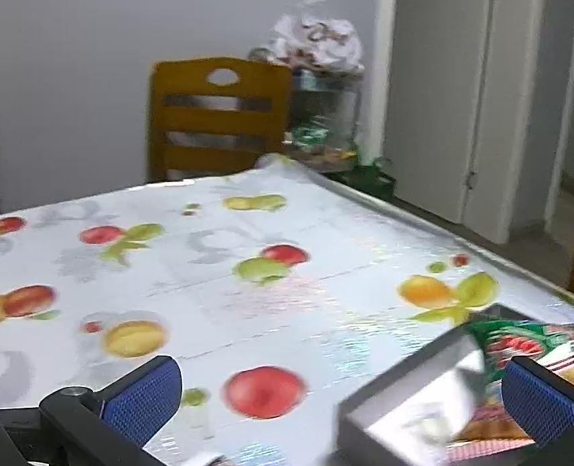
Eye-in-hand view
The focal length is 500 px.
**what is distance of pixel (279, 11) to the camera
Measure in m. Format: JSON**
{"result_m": 1.5}

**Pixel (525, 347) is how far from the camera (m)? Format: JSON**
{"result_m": 0.3}

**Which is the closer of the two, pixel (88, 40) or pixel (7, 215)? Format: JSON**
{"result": "pixel (7, 215)"}

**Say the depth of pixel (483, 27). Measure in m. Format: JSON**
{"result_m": 2.3}

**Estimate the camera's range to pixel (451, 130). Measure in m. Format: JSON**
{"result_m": 2.6}

